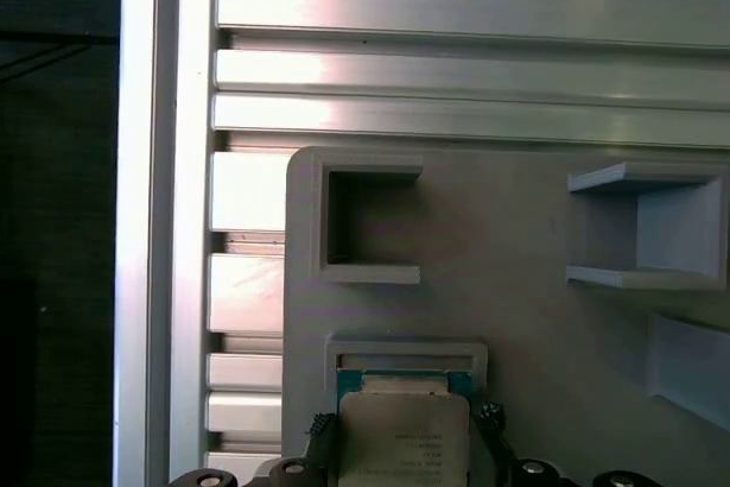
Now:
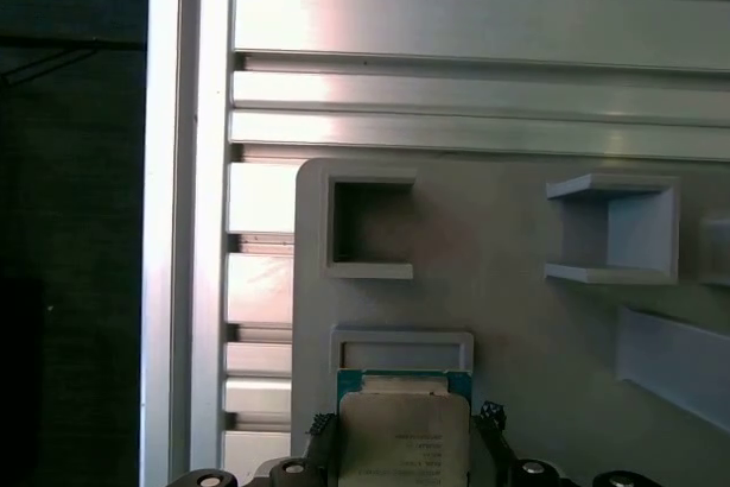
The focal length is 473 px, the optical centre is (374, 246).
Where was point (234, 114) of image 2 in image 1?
[217, 98]
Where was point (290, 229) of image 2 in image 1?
[280, 227]
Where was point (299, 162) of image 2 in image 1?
[290, 151]
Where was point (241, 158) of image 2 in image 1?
[226, 147]
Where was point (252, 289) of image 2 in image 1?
[238, 293]
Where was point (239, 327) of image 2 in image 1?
[224, 336]
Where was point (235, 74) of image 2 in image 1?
[219, 53]
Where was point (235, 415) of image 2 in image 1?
[219, 434]
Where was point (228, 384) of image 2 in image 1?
[211, 399]
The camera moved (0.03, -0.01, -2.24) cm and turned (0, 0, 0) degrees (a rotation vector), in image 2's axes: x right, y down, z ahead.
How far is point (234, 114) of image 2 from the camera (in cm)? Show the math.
Match in image 1: (217, 98)
Lens distortion: small
Corrected for the turn = (217, 98) rotated by (0, 0, 0) degrees = (217, 98)
Parallax in x = 217 − 234 = -17 px
Pixels from centre = 217 − 374 = -157 px
Depth = (focal length × move right − pixels from centre × move ahead) / parallax = (473 × 0.03 − (-157) × (-2.24)) / (-17) = (14.19 − 351.68) / (-17) = -337.49 / (-17) = 19.9 cm
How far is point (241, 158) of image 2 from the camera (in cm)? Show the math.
Match in image 1: (226, 147)
Lens distortion: small
Corrected for the turn = (226, 147) rotated by (0, 0, 0) degrees = (226, 147)
Parallax in x = 226 − 241 = -15 px
Pixels from centre = 226 − 374 = -148 px
Depth = (focal length × move right − pixels from centre × move ahead) / parallax = (473 × 0.03 − (-148) × (-2.24)) / (-15) = (14.19 − 331.52) / (-15) = -317.33 / (-15) = 21.2 cm
